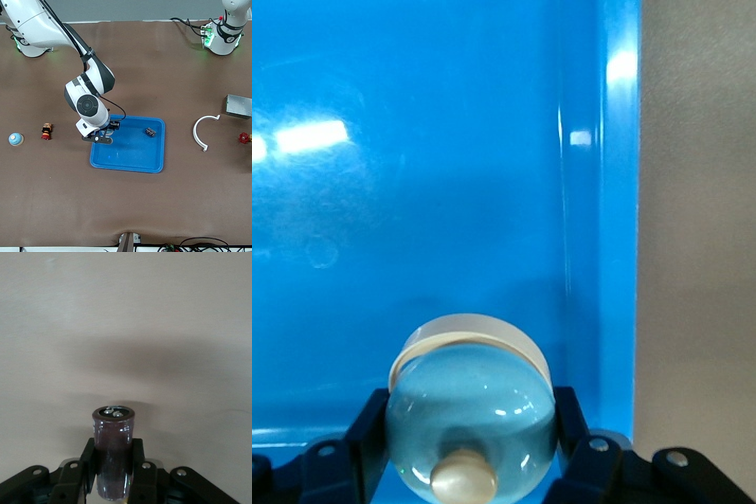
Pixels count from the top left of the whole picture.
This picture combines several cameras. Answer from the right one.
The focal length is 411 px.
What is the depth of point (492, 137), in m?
0.17
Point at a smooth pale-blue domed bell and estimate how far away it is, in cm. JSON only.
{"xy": [469, 417], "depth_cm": 12.1}
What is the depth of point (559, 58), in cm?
16.4
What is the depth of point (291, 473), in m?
0.11
